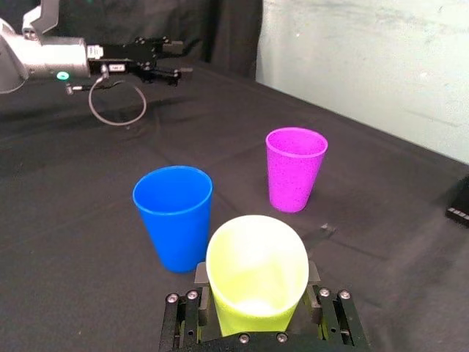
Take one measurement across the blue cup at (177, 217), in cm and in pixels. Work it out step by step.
Real size: about 5.4 cm
Edge pixels: (148, 231), (210, 203)
Size in the image = sqrt((210 - 148)^2 + (231 - 203)^2) = 68 px
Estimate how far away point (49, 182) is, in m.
0.38
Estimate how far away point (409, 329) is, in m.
0.23
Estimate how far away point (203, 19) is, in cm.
86.9
